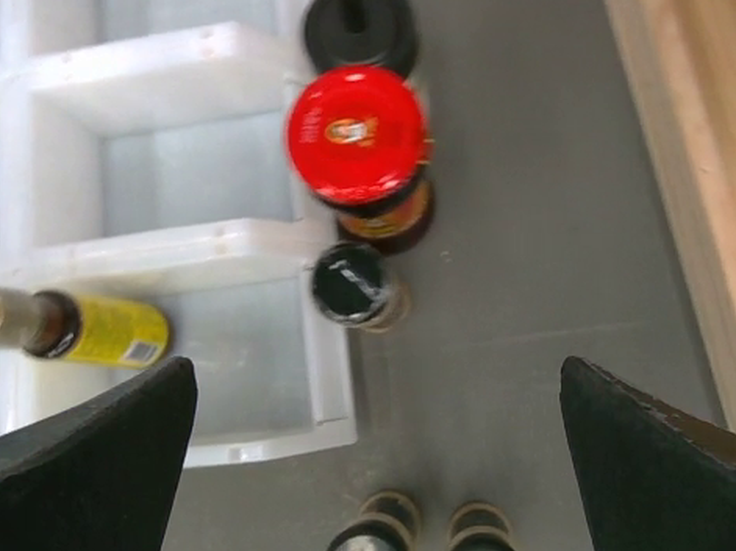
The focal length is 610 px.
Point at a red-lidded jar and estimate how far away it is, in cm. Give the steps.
Position in the image: (358, 142)
Opposite edges: (316, 196), (425, 119)
Apparent size = √((425 − 316)² + (196 − 119)²) = 133 px
Actual size ≈ 6.0 cm
Depth = focal length × actual size / apparent size = 610 × 6.0 / 133 = 27.5 cm
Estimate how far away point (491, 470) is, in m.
0.379
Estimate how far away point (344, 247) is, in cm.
30.5
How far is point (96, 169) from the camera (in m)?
0.432
